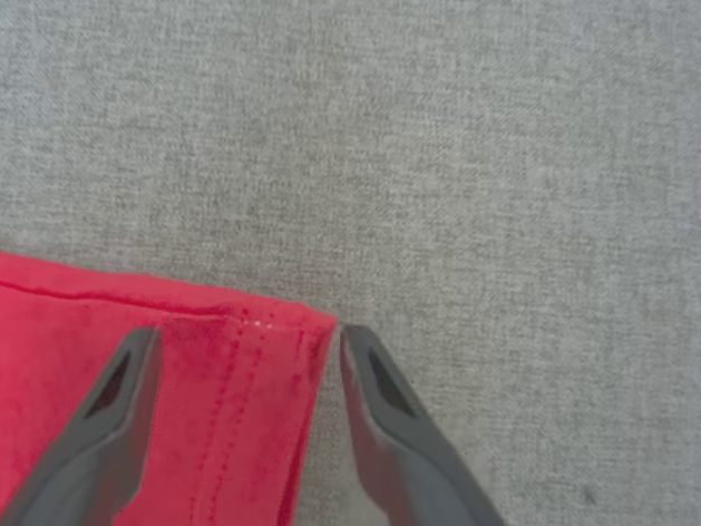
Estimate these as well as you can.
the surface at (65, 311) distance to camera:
107 millimeters.
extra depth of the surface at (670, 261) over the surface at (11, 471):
28 millimeters.
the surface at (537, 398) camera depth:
122 millimeters.
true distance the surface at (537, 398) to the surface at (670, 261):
43 millimeters.
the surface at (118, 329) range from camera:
108 millimeters.
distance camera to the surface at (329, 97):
123 millimeters.
